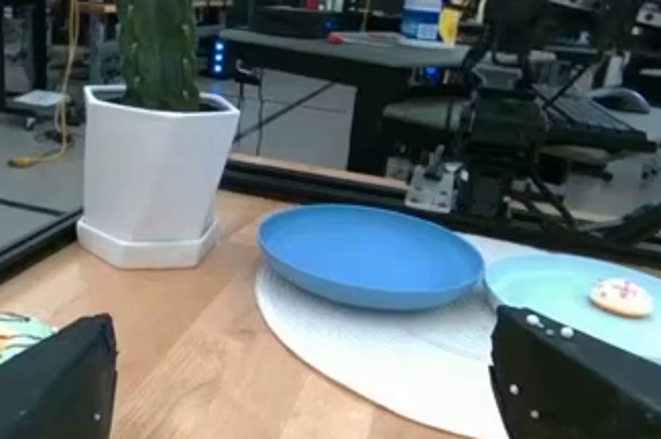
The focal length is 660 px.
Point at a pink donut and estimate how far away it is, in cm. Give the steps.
Pixel: (623, 297)
Opposite edges: (588, 298), (651, 298)
Size in the image = 651 - 588 = 63 px
Actual size ≈ 5.4 cm
Depth = focal length * actual size / size in the image = 660 * 5.4 / 63 = 56.6 cm
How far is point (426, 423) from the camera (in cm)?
40.1
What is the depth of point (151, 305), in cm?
51.6
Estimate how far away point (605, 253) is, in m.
0.691
